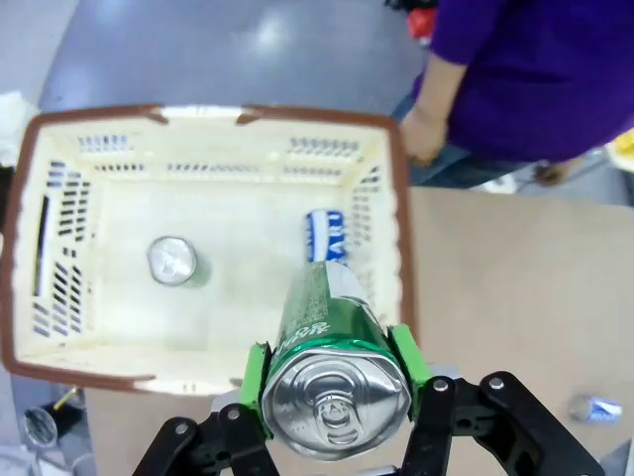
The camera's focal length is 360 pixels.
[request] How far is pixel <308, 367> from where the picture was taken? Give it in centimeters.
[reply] Around 10.9 centimeters.
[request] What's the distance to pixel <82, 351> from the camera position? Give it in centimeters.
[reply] Around 34.2 centimeters.
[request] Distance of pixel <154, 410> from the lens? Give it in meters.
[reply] Around 0.429 meters.
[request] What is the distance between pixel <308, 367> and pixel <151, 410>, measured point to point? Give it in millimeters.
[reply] Around 436 millimeters.
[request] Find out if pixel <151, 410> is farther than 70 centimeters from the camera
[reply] No.
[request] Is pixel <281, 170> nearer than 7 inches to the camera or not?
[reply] No.
